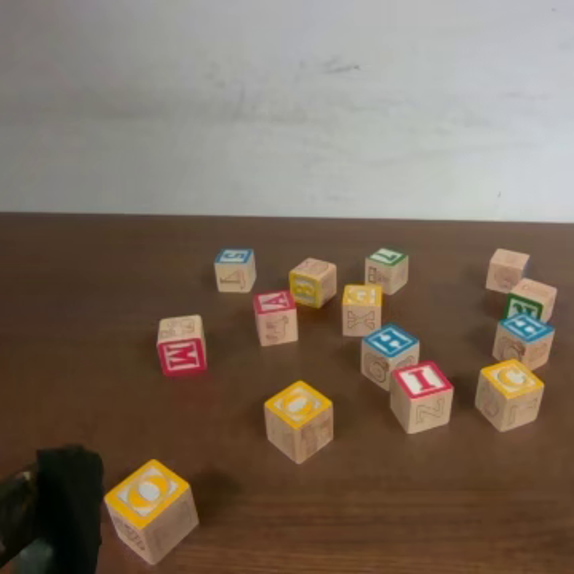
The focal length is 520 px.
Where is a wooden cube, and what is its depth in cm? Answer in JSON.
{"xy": [150, 503], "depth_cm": 24.8}
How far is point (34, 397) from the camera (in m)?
0.359
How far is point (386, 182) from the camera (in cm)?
61.2
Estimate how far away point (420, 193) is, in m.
0.617
